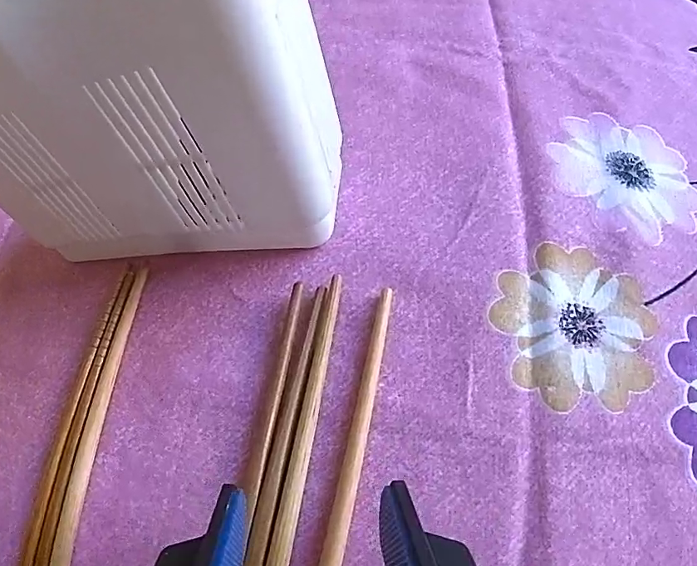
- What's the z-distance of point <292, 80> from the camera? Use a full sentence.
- Looking through the camera, point <292, 80> is about 13.4 centimetres away.
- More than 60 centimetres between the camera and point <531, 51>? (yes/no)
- no
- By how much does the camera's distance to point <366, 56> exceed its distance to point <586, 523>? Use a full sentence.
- Relative to the camera, point <366, 56> is deeper than point <586, 523> by 12.9 centimetres.
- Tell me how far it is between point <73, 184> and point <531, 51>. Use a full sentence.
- A string stretched from point <73, 184> to point <531, 51> would measure 23.4 centimetres.
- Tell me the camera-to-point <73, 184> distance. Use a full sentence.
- Point <73, 184> is at a depth of 16.4 centimetres.
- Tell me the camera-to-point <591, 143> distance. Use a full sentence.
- The estimated depth of point <591, 143> from the camera is 21.0 centimetres.
